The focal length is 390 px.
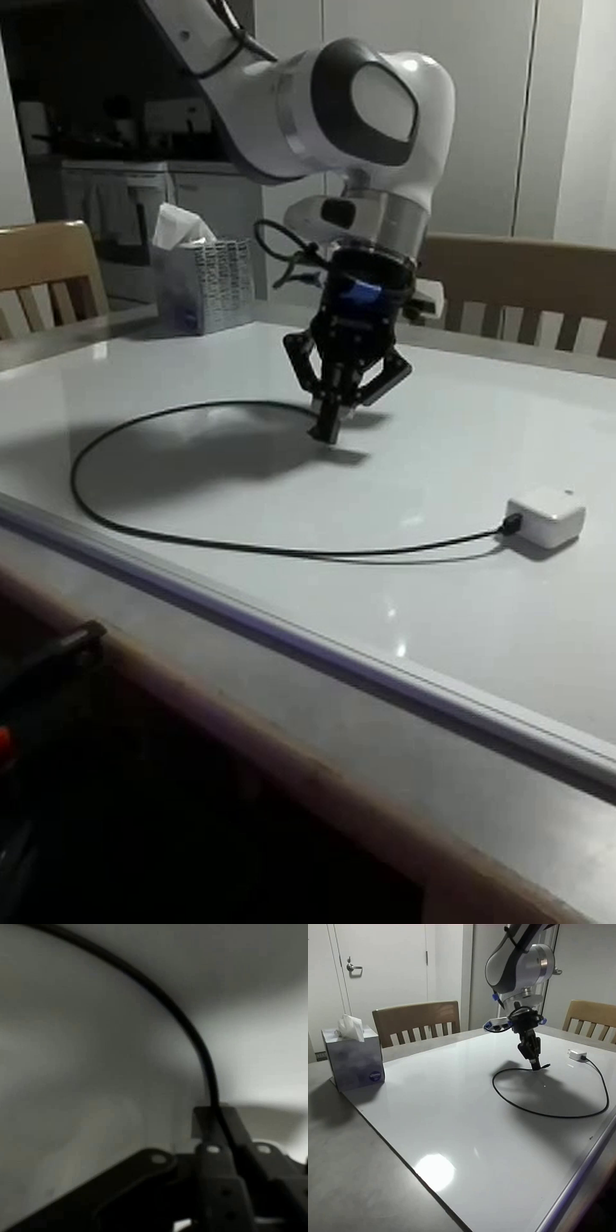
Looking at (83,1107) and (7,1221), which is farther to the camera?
(7,1221)

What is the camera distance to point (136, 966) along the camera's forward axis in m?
0.133

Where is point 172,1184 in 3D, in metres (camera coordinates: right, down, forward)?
(0.006, 0.033, 0.119)

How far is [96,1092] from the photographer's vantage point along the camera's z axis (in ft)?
0.587

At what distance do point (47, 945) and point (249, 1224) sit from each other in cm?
10.4

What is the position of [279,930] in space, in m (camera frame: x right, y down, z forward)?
(0.038, -0.045, 0.121)

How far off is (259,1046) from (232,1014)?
1.9cm

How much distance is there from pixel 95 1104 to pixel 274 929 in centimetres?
10.8

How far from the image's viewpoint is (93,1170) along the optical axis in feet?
0.743

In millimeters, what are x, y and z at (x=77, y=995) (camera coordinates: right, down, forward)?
(-28, -30, 142)

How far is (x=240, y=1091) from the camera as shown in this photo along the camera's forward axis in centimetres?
17.2

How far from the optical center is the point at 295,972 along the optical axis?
13.1 cm

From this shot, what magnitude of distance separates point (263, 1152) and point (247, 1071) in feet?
0.153

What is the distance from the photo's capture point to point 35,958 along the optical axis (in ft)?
0.437

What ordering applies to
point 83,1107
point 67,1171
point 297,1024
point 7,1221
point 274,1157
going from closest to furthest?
point 274,1157 < point 297,1024 < point 83,1107 < point 67,1171 < point 7,1221

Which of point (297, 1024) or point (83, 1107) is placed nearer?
point (297, 1024)

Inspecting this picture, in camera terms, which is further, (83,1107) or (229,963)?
(83,1107)

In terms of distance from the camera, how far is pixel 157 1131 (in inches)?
7.73

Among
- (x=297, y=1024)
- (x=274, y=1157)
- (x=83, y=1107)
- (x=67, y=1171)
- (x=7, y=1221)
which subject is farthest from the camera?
(x=7, y=1221)

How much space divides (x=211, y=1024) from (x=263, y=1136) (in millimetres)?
75

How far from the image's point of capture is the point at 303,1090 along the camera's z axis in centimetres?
16.9

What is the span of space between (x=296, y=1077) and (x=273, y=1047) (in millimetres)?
21

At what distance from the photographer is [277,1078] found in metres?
0.165
